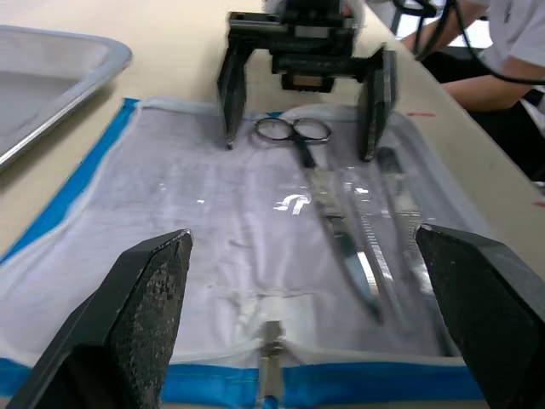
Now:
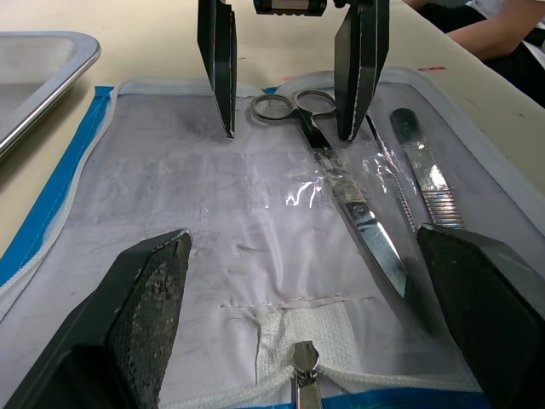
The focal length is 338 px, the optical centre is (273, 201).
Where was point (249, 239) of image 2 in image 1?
[240, 237]
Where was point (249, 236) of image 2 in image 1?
[240, 234]
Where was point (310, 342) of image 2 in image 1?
[279, 321]
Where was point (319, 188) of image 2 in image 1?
[305, 201]
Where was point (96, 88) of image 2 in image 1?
[125, 99]
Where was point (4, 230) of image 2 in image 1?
[33, 207]
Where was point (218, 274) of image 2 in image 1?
[210, 261]
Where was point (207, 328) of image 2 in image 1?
[195, 301]
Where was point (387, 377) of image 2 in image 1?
[338, 355]
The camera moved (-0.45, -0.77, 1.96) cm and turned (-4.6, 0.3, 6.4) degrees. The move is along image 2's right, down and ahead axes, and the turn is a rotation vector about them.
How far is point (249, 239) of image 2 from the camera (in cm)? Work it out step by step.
Same point in image 1: (240, 237)
Lens distortion: small
Corrected for the turn = (240, 237) rotated by (4.6, -0.3, -6.4) degrees = (241, 213)
Shift in y = 213 - 239 = -26 px
Pixels from centre = 213 - 201 = 12 px
Depth = (focal length * move down - pixels from centre * move ahead) / shift = (338 * (-0.77) - 12 * 1.96) / (-26) = (-260.26 - 23.52) / (-26) = -283.78 / (-26) = 10.9 cm
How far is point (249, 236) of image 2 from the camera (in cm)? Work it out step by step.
Same point in image 1: (240, 234)
Lens distortion: small
Corrected for the turn = (240, 234) rotated by (4.6, -0.3, -6.4) degrees = (241, 210)
Shift in y = 210 - 236 = -26 px
Pixels from centre = 210 - 201 = 9 px
Depth = (focal length * move down - pixels from centre * move ahead) / shift = (338 * (-0.77) - 9 * 1.96) / (-26) = (-260.26 - 17.64) / (-26) = -277.9 / (-26) = 10.7 cm
